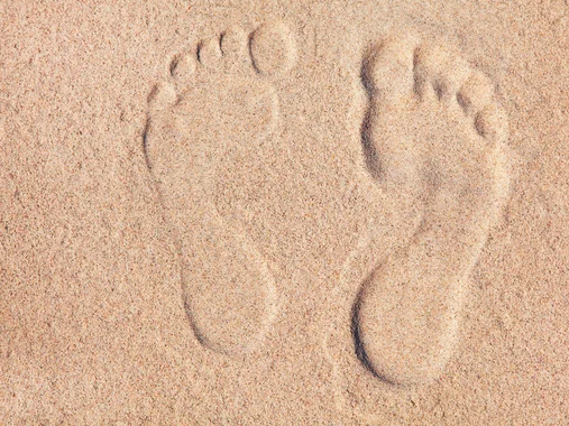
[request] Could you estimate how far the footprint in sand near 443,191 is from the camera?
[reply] about 0.569 meters
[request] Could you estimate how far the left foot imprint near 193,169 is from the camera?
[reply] about 0.583 meters
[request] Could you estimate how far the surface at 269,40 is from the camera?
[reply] about 0.585 meters
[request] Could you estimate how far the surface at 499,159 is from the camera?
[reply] about 0.572 meters
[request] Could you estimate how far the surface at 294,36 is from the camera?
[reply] about 0.588 meters
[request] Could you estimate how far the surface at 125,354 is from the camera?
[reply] about 0.589 meters
